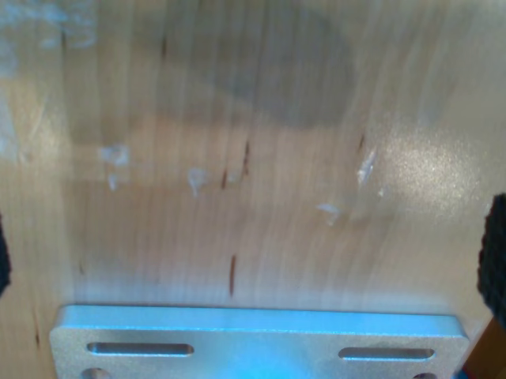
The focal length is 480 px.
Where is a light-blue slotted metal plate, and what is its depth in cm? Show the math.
Location: (260, 335)
Endpoints: (50, 341), (467, 341)
Span in the image = 467 - 50 = 417 px
Physical span ≈ 13.8 cm
Distance from the camera = focal length * physical span / span in the image = 480 * 13.8 / 417 = 15.9 cm
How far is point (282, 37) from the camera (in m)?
0.11
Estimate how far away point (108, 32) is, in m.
0.11
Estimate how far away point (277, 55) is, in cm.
11.2
